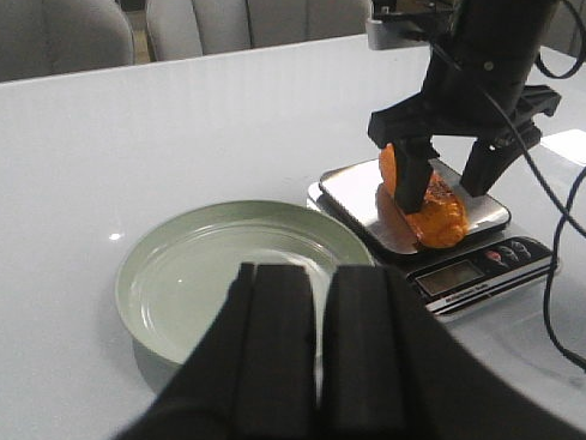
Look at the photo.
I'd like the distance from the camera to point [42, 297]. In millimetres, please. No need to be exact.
476
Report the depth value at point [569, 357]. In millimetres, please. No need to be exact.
430
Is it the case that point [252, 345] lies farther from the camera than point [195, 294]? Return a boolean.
false
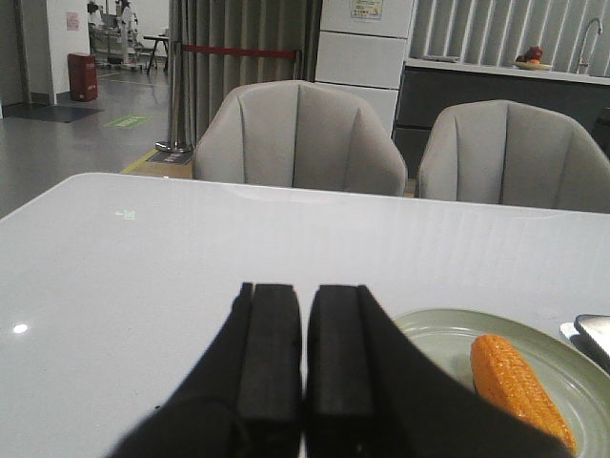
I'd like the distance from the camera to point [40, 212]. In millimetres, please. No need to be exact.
661
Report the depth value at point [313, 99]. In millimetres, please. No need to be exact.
1158
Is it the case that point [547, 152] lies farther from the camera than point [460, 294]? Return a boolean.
true
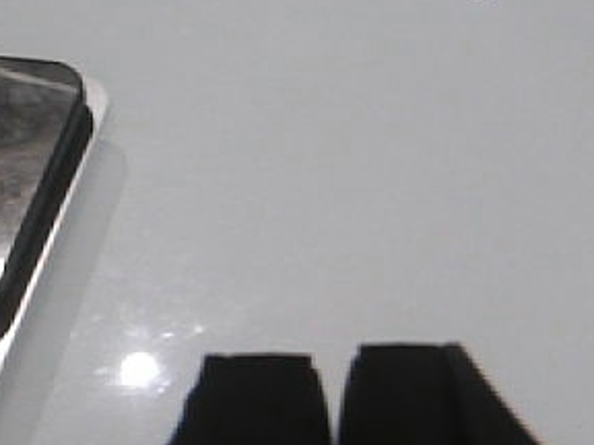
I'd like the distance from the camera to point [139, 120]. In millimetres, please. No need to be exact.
479
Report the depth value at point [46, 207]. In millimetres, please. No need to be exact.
404
